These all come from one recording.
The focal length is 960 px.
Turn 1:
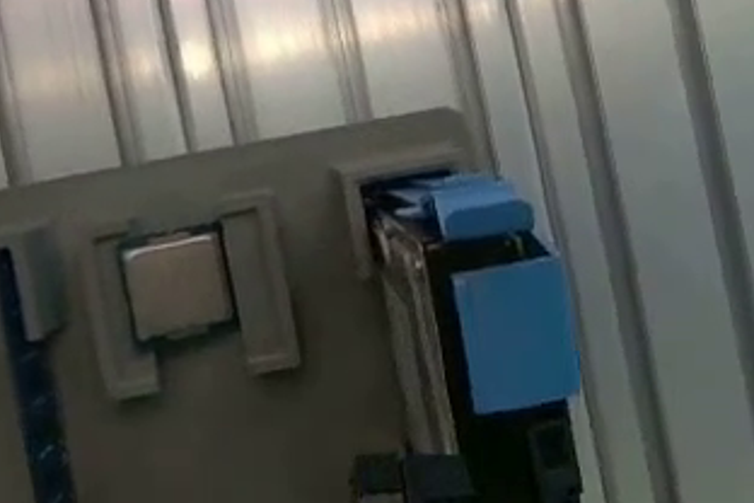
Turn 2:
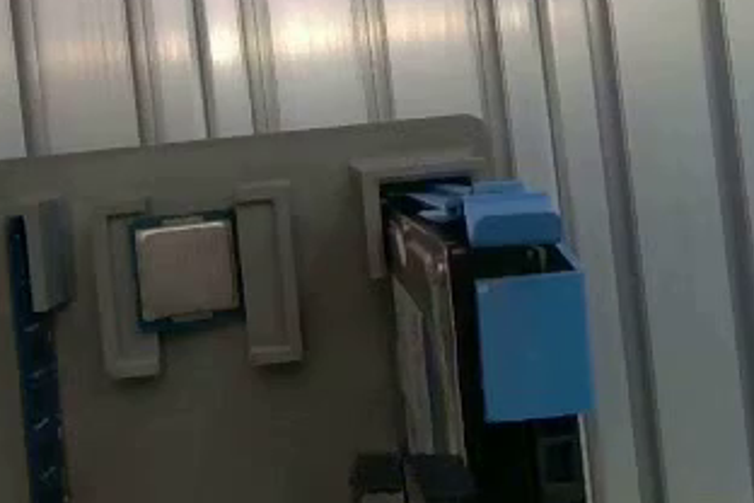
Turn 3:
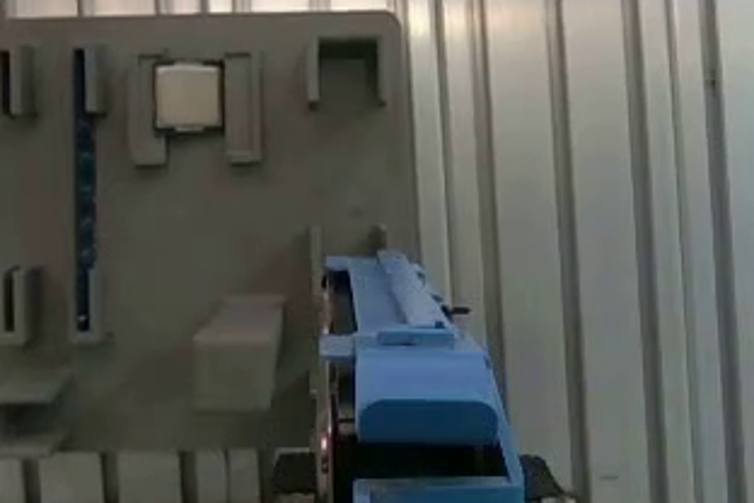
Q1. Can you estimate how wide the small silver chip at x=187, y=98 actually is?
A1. 3.2 centimeters

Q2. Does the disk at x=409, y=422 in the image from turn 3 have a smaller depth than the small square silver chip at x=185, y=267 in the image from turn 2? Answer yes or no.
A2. Yes

